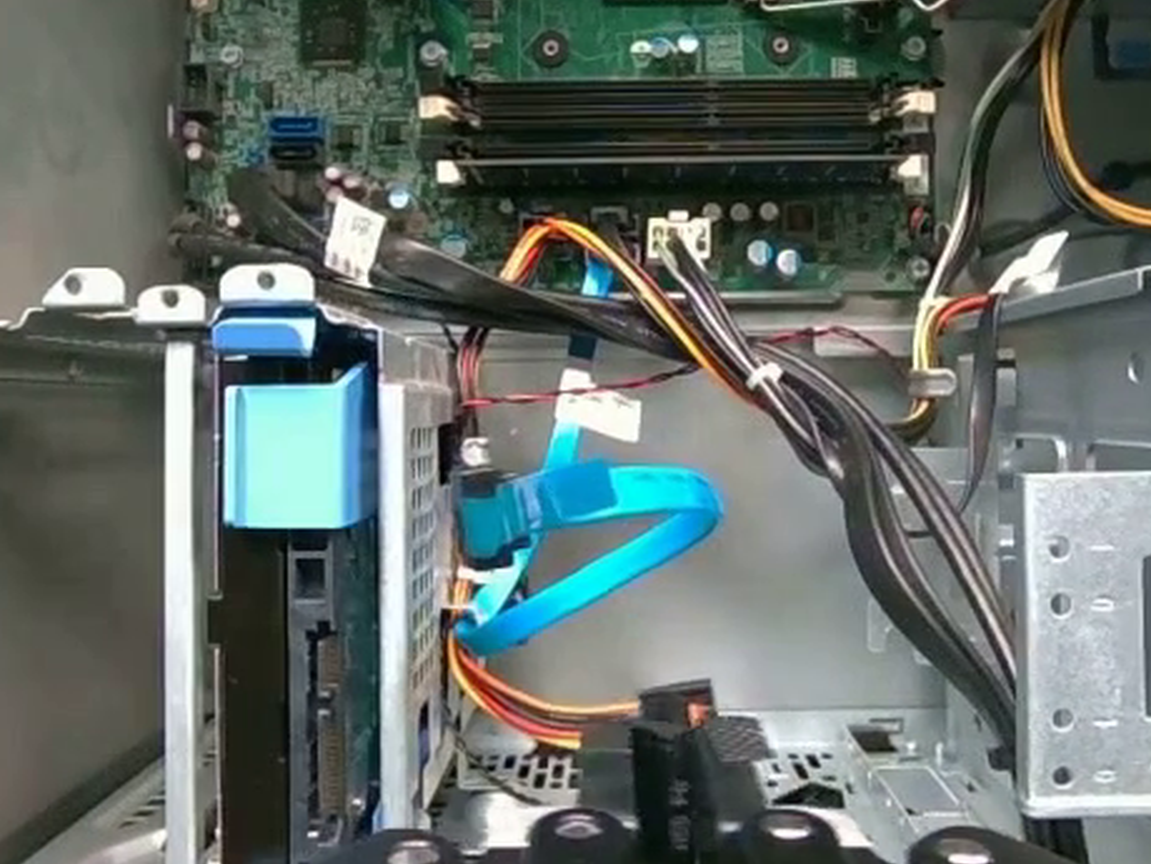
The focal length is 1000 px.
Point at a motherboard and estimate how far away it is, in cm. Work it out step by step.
Location: (484, 16)
Endpoints: (191, 33), (934, 33)
Apparent size = 934 - 191 = 743 px
Real size: about 24.3 cm
Depth = focal length * real size / apparent size = 1000 * 24.3 / 743 = 32.7 cm
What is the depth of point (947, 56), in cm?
33.2
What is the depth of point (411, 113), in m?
0.32
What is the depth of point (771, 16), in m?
0.32
